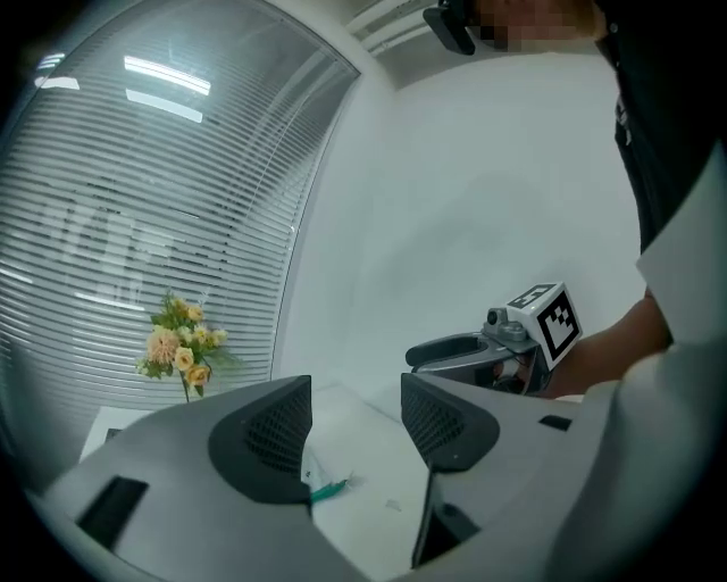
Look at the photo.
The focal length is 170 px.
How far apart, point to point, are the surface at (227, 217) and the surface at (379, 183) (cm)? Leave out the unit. 66
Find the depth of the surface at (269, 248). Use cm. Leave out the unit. 48
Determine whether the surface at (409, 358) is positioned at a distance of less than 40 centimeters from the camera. Yes.
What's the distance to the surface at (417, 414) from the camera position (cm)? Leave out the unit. 8
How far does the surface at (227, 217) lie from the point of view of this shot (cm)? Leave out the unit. 38
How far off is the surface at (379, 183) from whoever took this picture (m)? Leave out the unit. 0.74
